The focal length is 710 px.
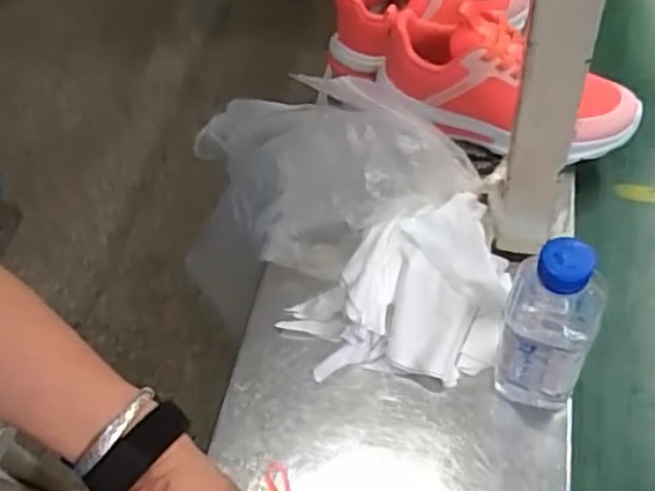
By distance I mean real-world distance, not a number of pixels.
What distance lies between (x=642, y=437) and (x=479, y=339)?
142 mm

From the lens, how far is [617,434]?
0.54 m

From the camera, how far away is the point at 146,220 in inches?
65.85

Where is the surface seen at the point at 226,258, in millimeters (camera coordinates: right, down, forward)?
(-114, 15, 807)

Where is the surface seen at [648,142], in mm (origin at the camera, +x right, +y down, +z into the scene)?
(318, -102, 698)

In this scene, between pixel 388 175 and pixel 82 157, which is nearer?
pixel 388 175

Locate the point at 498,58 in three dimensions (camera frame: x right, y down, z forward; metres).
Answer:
(0.150, -0.165, 0.623)

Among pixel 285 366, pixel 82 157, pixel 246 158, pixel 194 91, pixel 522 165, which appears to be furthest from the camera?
pixel 194 91

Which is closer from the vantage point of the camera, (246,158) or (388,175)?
(388,175)

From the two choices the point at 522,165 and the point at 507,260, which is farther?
the point at 507,260

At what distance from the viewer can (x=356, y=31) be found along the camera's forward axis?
70.6 centimetres

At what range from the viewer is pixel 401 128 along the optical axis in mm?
580

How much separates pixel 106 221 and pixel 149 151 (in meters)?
0.19

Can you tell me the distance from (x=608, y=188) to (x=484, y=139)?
0.13 m

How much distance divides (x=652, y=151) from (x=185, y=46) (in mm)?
1559

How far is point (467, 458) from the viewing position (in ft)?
1.71

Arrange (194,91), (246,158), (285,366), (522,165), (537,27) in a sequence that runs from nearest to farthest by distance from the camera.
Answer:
(537,27)
(522,165)
(285,366)
(246,158)
(194,91)

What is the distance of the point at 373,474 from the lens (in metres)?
0.52

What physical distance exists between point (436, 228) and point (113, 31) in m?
1.81

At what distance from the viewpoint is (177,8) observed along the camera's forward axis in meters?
2.10

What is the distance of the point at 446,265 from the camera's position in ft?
1.84

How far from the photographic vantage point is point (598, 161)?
67.8 cm

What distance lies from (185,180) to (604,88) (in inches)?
45.44
